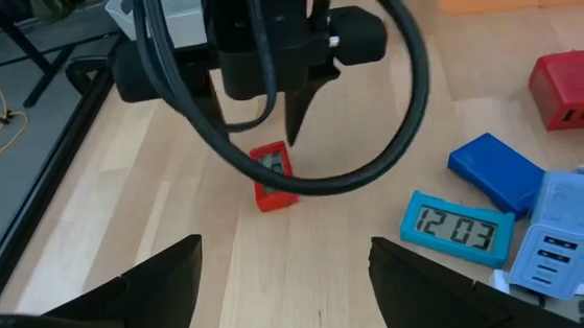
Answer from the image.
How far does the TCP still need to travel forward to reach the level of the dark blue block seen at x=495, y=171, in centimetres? 12.9 centimetres
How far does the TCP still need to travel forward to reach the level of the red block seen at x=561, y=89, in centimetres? 15.8 centimetres
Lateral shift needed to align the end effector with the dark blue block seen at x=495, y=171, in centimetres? 15.9 centimetres to the right
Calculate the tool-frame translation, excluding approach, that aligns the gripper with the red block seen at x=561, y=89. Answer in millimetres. 214 millimetres to the right, then 42 millimetres up
